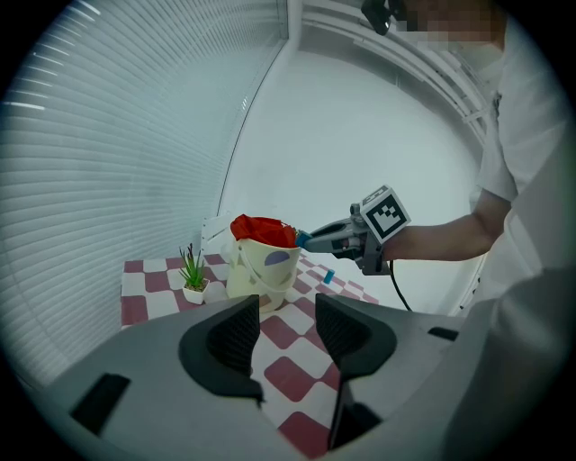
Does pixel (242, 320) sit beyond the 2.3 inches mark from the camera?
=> Yes
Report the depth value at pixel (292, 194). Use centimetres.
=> 103.0
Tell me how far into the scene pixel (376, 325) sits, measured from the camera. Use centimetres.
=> 4.8
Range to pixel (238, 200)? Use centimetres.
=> 107.7
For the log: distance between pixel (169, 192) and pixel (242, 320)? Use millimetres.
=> 585
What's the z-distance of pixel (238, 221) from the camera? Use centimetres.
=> 32.2
